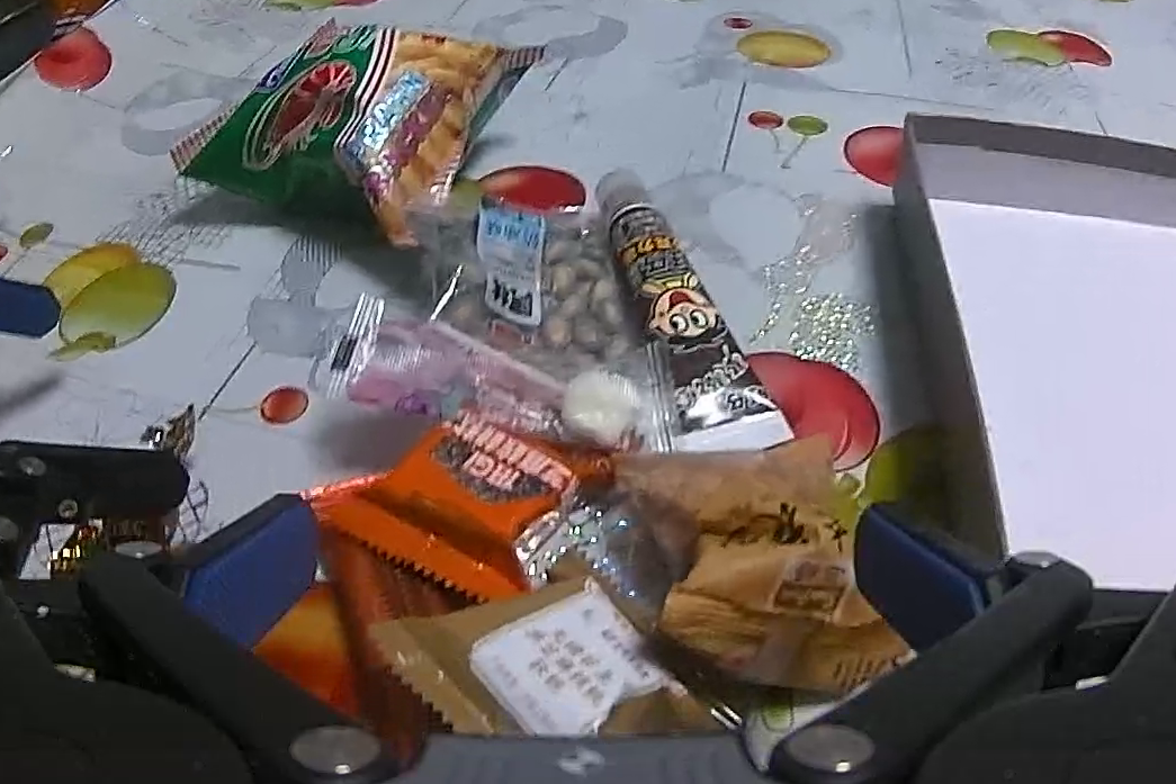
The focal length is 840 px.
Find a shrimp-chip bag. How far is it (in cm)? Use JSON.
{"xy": [360, 117], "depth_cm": 30.8}
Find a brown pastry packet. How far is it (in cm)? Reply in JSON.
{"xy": [765, 567], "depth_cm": 16.5}
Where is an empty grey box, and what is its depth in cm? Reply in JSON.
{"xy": [1159, 342], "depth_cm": 25.8}
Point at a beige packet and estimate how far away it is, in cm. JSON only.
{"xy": [551, 668], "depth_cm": 16.0}
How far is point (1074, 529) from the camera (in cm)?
20.6
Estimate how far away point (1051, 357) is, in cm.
25.8
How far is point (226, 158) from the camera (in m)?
0.336
